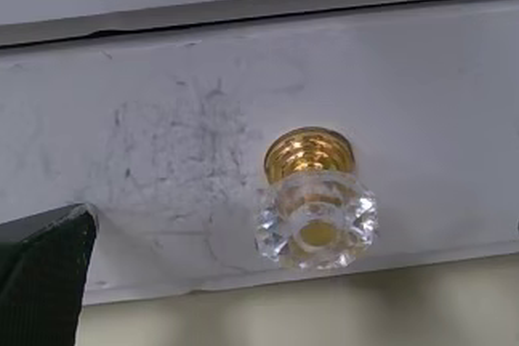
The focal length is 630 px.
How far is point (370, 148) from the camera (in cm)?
9.9
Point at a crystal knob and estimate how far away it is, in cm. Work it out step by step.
Pixel: (314, 213)
Edge pixels: (313, 267), (325, 130)
Apparent size = sqrt((325 - 313)^2 + (267 - 130)^2) = 138 px
Real size ≈ 2.0 cm
Depth = focal length * real size / apparent size = 630 * 2.0 / 138 = 9.1 cm
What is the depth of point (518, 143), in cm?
9.8
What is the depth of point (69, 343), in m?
0.089
